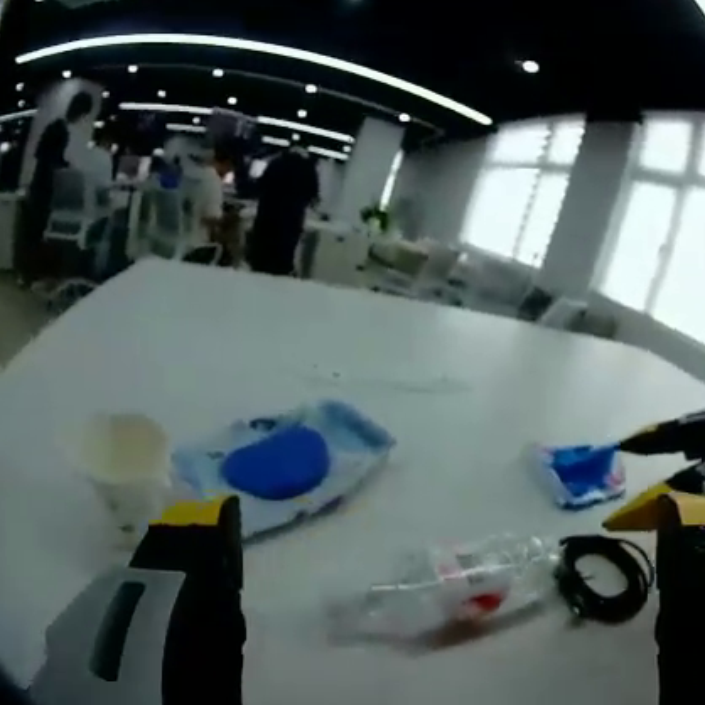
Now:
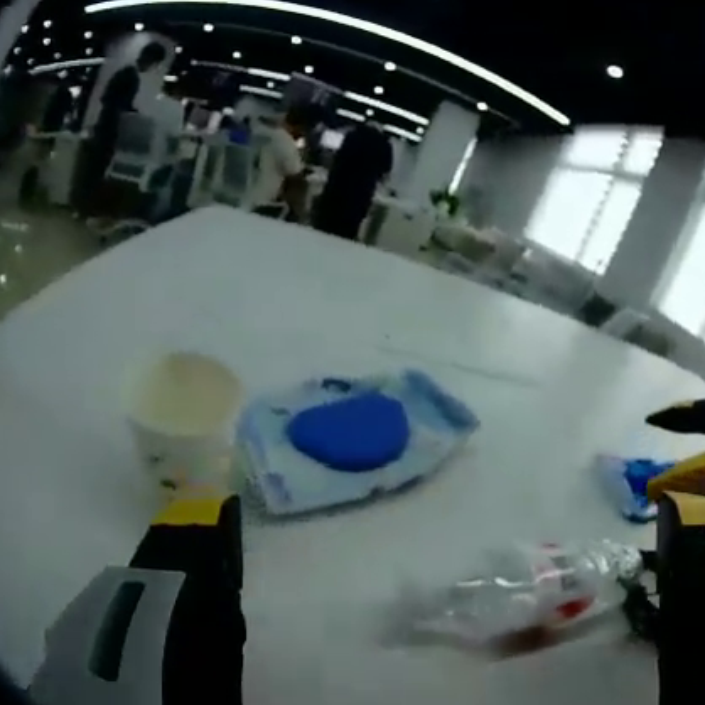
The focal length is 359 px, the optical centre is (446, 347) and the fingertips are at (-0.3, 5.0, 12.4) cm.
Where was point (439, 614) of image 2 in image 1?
[363, 616]
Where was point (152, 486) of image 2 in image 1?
[112, 527]
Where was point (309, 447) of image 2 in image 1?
[241, 483]
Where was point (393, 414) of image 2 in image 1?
[314, 443]
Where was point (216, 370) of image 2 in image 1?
[150, 427]
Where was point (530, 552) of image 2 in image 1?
[435, 553]
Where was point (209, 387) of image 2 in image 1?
[146, 442]
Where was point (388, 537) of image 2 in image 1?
[315, 553]
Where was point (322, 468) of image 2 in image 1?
[254, 499]
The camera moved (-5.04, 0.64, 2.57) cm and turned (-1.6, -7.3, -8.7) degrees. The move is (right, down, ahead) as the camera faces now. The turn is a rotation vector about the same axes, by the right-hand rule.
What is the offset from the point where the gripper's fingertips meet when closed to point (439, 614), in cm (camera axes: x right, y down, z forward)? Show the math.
Match in image 1: (363, 616)
Lens distortion: too large to triangulate
Depth by eye ~ 17.2 cm
Right of the camera ~ -0.4 cm
Down from the camera ~ 16.2 cm
From the fingertips = (right, down, depth) - fingertips = (-0.4, 16.2, 17.2) - (-0.3, 5.0, 12.4) = (-0.1, 11.2, 4.8) cm
If I closed now, would that point be between the fingertips? no
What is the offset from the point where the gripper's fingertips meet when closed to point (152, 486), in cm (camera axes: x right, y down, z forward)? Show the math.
Match in image 1: (112, 527)
Lens distortion: too large to triangulate
Depth by eye ~ 13.6 cm
Right of the camera ~ -16.2 cm
Down from the camera ~ 7.7 cm
From the fingertips = (right, down, depth) - fingertips = (-16.2, 7.7, 13.6) - (-0.3, 5.0, 12.4) = (-15.9, 2.7, 1.2) cm
If I closed now, would that point be between the fingertips? no
